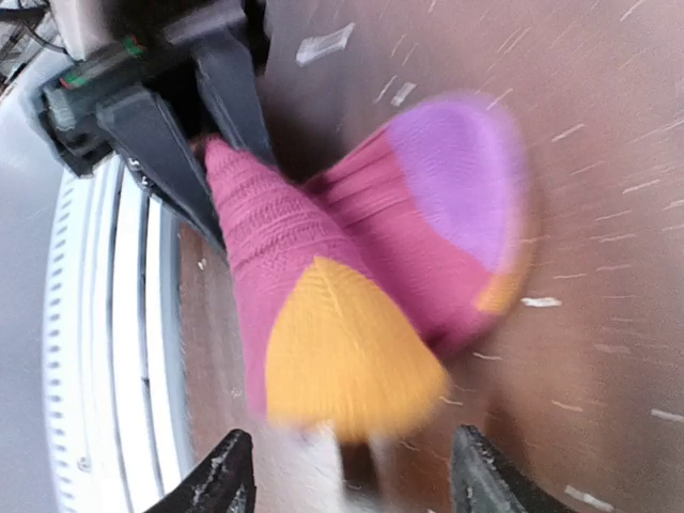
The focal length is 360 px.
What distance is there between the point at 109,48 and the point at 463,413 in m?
0.19

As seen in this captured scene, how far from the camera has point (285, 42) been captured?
0.716 feet

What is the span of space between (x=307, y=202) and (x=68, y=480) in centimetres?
23.0

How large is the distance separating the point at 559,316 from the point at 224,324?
145 millimetres

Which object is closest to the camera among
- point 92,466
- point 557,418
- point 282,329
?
point 282,329

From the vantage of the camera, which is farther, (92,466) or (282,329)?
(92,466)

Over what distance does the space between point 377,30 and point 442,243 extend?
154mm

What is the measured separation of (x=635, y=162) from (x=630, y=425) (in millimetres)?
119

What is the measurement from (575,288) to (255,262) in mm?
122

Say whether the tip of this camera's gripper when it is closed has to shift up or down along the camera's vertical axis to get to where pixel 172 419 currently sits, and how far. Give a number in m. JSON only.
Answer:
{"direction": "down", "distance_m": 0.028}

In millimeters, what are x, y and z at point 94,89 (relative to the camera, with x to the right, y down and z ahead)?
(-89, -58, 98)

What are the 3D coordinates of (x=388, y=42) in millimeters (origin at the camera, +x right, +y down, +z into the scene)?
(25, -128, 194)

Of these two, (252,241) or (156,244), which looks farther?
(156,244)

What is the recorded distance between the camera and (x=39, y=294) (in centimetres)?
20.7

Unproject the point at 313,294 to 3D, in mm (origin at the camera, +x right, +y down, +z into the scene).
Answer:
(-9, 11, 95)

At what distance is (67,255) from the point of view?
0.682 feet

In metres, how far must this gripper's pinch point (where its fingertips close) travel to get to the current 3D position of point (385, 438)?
0.04

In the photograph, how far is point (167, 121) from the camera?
11.0 cm

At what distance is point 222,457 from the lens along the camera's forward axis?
7.4 cm

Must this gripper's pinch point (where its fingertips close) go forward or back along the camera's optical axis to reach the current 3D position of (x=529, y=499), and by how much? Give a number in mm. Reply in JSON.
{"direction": "back", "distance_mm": 38}

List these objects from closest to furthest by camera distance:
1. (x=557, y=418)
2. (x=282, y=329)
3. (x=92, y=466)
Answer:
1. (x=282, y=329)
2. (x=557, y=418)
3. (x=92, y=466)

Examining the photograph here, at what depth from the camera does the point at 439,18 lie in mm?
191

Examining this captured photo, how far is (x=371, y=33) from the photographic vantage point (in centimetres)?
20.0

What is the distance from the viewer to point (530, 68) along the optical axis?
0.16 meters

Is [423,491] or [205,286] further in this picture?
[205,286]

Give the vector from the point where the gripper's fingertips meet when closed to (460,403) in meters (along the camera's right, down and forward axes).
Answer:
(0.041, 0.002, 0.033)

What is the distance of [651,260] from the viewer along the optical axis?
119 millimetres
